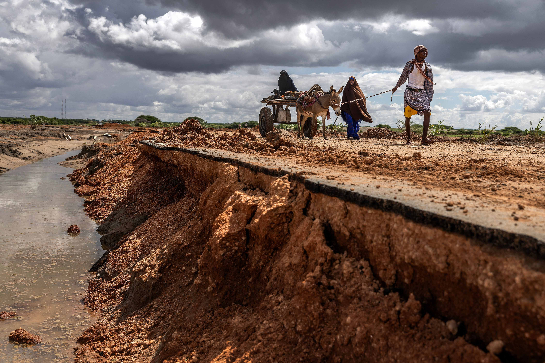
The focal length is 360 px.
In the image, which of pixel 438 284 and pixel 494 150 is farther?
pixel 494 150

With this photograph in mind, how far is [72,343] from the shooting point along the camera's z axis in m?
3.94

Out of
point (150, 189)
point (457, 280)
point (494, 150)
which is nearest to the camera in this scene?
point (457, 280)

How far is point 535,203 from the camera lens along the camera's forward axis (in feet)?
7.40

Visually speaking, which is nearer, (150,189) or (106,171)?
(150,189)

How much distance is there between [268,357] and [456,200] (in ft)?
4.78

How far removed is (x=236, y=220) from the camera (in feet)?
10.6

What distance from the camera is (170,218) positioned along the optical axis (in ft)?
18.2

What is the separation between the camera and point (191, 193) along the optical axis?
5.89m

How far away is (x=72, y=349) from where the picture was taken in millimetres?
3822

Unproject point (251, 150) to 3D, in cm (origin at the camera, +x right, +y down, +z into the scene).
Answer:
(-34, -51, 590)

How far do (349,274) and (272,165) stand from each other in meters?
1.78

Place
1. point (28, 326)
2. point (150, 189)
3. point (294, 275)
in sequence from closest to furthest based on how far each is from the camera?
point (294, 275) < point (28, 326) < point (150, 189)

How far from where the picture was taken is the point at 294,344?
6.94 ft

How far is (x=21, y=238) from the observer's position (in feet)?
23.8

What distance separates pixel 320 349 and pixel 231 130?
18.4 m

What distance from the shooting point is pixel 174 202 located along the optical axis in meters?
6.63

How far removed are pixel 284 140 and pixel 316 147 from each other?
0.71 metres

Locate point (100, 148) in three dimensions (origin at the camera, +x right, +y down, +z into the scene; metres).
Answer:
(-8.74, -1.69, 18.31)

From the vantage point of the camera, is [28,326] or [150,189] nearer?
[28,326]

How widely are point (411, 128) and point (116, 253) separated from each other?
15.5 metres

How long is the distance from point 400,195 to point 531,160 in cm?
365

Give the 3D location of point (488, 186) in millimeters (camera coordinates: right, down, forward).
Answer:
(1687, 42, 2822)
